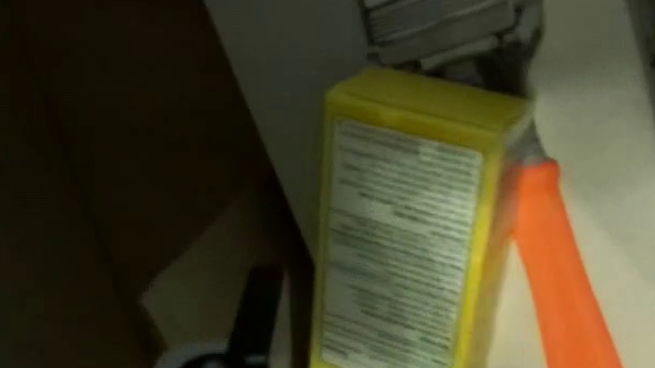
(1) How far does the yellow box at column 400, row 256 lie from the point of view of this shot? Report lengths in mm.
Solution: Around 202 millimeters
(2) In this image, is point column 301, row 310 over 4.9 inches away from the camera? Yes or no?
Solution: Yes
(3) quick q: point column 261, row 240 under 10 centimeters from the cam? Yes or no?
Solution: No
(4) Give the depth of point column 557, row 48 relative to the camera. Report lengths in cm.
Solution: Around 19 centimeters
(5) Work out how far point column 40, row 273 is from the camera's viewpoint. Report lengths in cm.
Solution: Around 27 centimeters
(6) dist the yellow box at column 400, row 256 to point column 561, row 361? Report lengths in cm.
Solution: Around 6 centimeters
